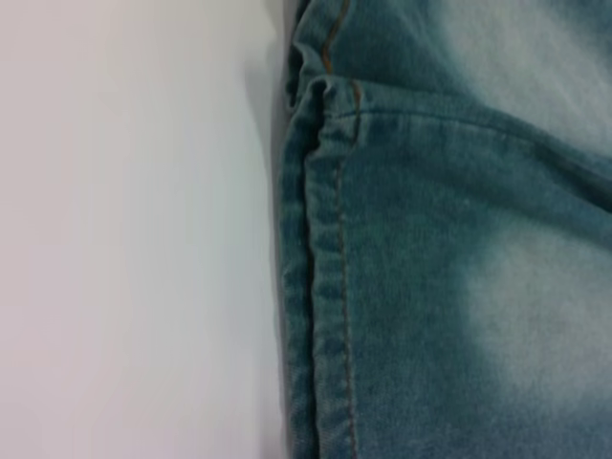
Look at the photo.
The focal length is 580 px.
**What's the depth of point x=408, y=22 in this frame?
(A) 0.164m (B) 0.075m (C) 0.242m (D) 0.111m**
C

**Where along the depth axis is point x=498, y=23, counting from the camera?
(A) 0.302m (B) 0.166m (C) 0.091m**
A

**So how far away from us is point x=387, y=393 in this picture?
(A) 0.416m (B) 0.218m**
B

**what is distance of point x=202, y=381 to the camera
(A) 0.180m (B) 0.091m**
A

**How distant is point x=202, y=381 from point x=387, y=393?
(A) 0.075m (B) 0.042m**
A

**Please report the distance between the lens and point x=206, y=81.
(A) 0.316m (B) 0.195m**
B

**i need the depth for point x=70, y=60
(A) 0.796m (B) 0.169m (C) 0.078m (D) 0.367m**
B

